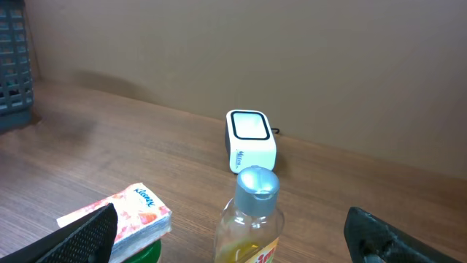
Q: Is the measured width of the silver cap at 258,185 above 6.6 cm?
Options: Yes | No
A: No
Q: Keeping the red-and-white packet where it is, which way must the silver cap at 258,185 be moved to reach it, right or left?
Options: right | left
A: left
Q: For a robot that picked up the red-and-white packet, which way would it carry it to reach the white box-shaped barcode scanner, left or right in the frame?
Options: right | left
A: right
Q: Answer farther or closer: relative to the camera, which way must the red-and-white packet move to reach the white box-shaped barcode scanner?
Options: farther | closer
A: farther
